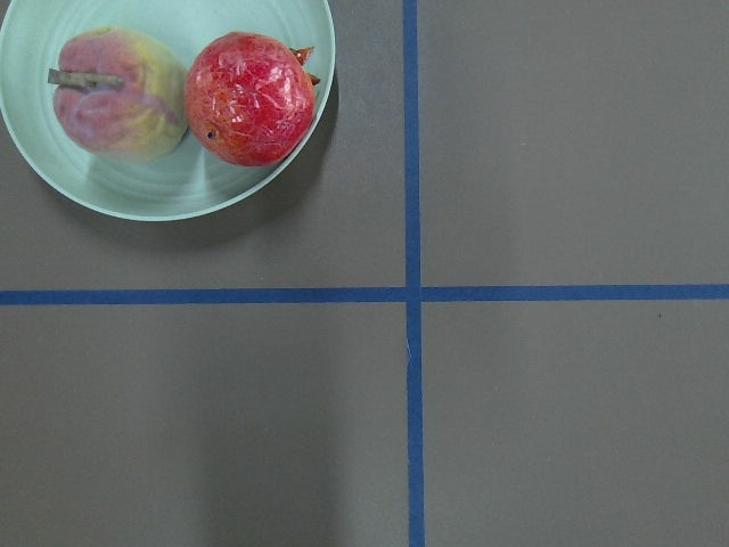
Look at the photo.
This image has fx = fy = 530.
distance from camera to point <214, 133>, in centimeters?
28.1
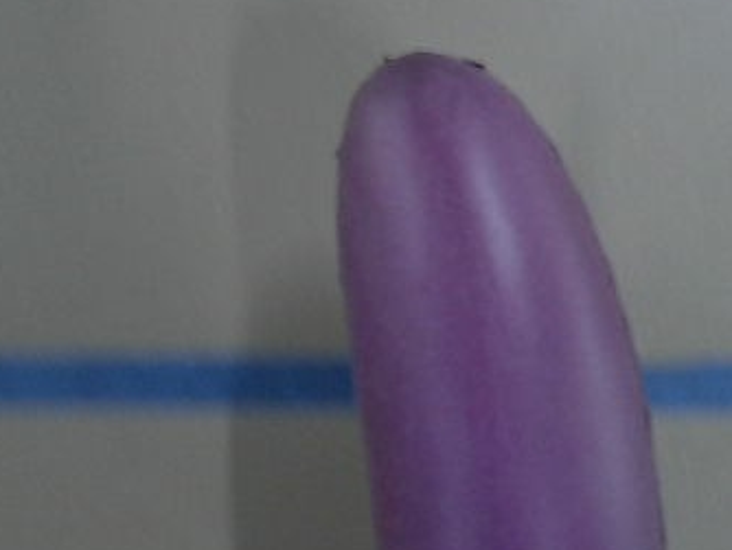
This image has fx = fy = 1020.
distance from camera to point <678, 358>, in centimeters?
19.3
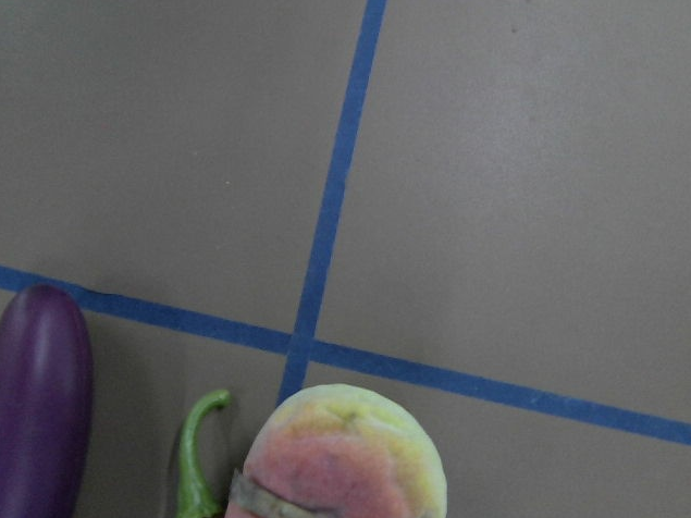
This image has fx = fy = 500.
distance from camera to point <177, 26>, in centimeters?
25.5
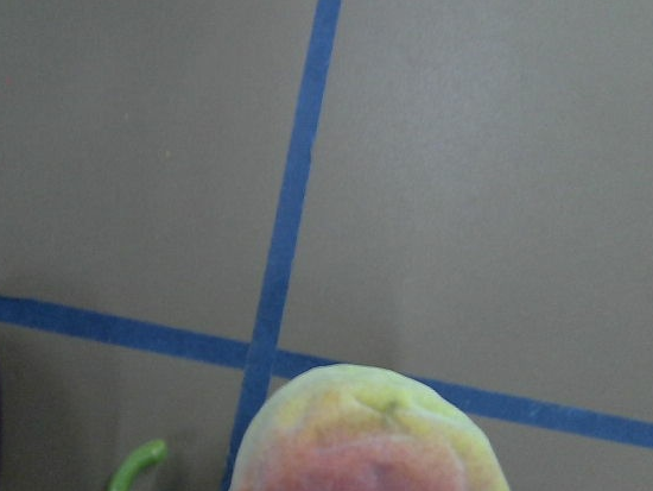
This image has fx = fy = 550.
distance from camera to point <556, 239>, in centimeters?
22.4
